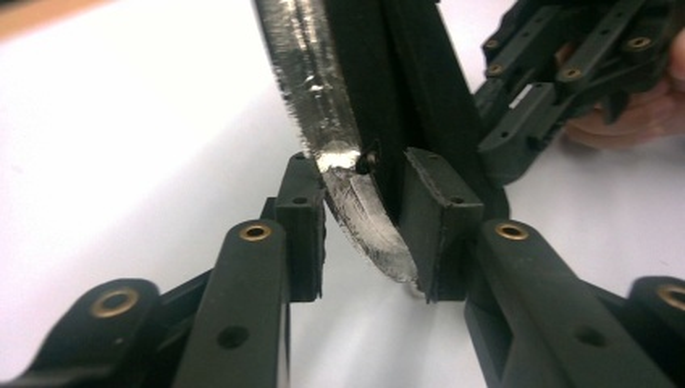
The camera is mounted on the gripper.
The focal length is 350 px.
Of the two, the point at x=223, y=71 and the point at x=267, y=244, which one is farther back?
point at x=223, y=71

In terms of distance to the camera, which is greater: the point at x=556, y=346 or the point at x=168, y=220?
point at x=168, y=220

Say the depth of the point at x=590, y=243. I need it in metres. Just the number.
0.188

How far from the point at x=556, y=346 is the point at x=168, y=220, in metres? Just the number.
0.171

